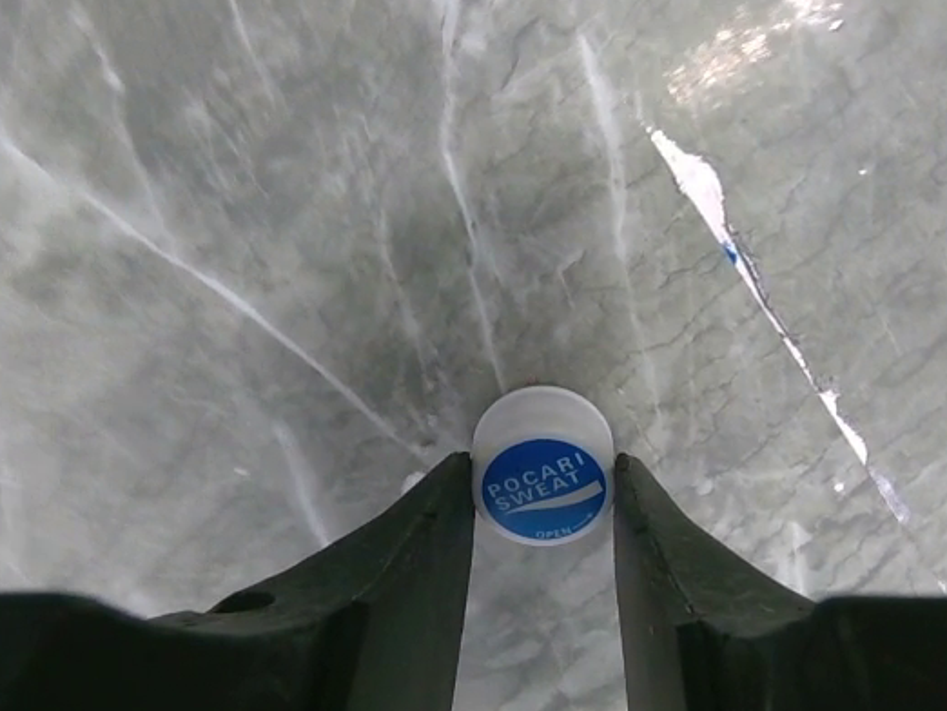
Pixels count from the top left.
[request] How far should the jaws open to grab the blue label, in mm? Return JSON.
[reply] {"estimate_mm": 25}
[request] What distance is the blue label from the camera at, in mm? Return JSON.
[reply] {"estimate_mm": 142}
